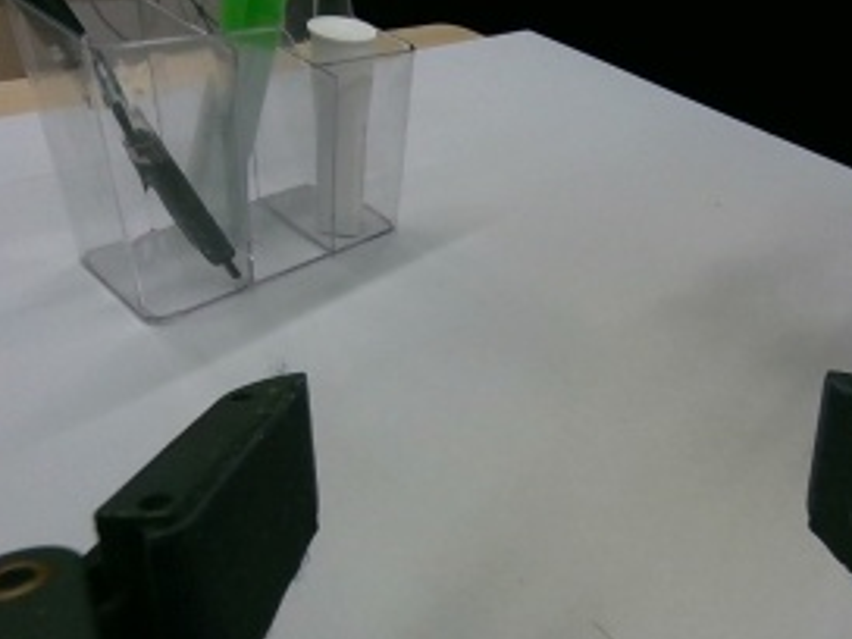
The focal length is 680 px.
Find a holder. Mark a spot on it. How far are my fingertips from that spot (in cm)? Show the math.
Where the fingertips would meet: at (568, 409), depth ~ 11.4 cm
Holder: at (227, 136), depth ~ 23.0 cm
Ahead = object depth - fingertip depth = 23.0 - 11.4 = 11.6 cm
Right of the fingertips ~ -10.6 cm
Down from the fingertips ~ -8.5 cm
Distance = sqrt(ahead**2 + right**2 + down**2) = sqrt(11.6**2 + (-10.6)**2 + (-8.5)**2) = 17.9 cm
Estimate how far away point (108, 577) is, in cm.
6.3
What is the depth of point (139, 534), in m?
0.061
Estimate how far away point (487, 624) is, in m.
0.188
